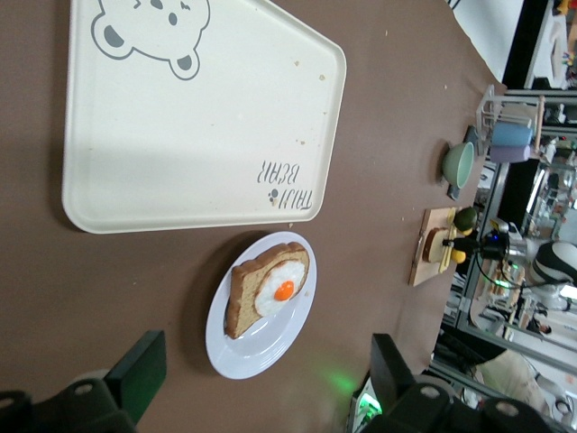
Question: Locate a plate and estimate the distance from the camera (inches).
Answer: (257,354), 20.4 inches

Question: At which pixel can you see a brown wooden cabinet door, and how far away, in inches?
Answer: I don't see any brown wooden cabinet door in this image.

